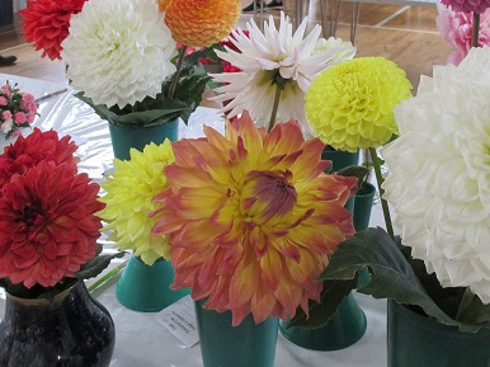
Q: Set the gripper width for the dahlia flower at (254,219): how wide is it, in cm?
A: Approx. 22 cm.
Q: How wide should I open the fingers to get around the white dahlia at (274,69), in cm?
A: Approx. 20 cm.
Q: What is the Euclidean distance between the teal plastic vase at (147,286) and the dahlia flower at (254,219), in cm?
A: Approx. 48 cm.
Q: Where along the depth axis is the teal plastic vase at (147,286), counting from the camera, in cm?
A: Approx. 143 cm.
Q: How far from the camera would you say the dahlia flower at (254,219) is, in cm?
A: Approx. 101 cm.
